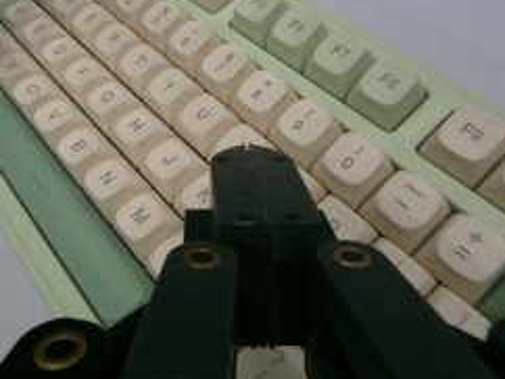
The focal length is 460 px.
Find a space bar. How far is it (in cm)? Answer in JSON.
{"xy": [115, 284], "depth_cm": 13.1}
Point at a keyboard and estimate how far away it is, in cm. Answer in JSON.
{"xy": [142, 59], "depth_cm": 17.3}
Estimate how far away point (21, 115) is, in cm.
18.1
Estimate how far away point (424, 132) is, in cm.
13.8
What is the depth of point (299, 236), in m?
0.07
